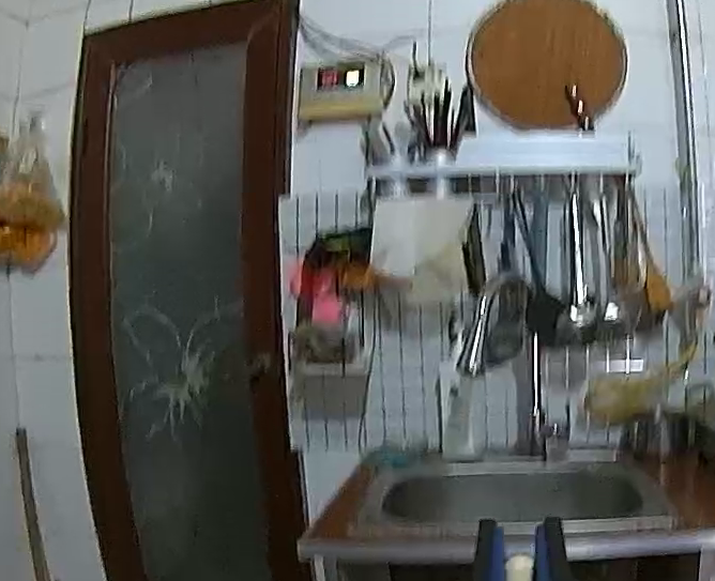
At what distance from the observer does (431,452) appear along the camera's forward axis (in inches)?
56.49

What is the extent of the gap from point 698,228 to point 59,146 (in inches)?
66.12

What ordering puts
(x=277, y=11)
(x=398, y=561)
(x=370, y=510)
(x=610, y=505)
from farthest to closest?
(x=277, y=11) > (x=370, y=510) > (x=610, y=505) > (x=398, y=561)

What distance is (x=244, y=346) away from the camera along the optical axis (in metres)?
1.60

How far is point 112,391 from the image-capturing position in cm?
168.6

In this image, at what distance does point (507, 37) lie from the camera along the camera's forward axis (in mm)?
1438

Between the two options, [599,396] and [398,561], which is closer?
[398,561]

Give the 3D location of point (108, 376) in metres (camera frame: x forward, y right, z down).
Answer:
(1.689, -0.682, 0.209)

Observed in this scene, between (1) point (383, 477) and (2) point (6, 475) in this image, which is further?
(2) point (6, 475)

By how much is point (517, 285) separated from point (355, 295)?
387mm

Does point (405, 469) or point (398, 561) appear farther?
point (405, 469)

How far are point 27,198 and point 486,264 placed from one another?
3.913 feet

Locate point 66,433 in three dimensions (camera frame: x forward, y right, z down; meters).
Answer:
(1.716, -0.843, 0.371)

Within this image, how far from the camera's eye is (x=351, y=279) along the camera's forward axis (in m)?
1.45

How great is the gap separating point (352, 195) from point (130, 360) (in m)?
0.73

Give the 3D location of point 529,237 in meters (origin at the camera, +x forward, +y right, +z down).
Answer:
(1.387, 0.366, -0.119)

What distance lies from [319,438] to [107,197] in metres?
0.86

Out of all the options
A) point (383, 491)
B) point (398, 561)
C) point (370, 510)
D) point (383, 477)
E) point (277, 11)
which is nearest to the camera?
point (398, 561)

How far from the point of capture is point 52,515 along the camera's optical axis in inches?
68.29

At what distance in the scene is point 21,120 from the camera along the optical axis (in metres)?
1.74

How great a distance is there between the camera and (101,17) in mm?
1699

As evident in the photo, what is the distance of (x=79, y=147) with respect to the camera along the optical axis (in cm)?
170.8

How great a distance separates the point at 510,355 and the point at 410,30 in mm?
808
